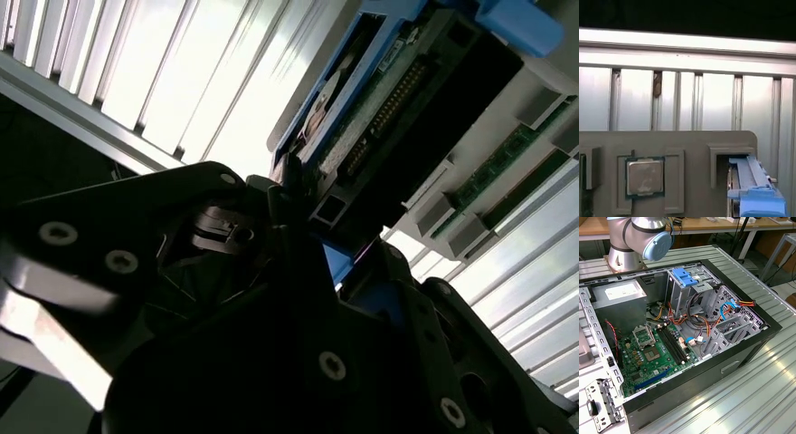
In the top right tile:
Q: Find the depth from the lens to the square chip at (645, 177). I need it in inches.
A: 11.5 in.
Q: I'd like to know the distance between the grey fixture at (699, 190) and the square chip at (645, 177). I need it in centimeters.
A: 5.1 cm.
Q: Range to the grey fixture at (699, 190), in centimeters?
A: 29.0 cm.
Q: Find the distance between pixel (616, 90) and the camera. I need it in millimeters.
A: 318 mm.
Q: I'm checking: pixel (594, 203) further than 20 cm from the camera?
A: Yep.
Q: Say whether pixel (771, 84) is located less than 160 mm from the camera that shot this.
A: Nope.
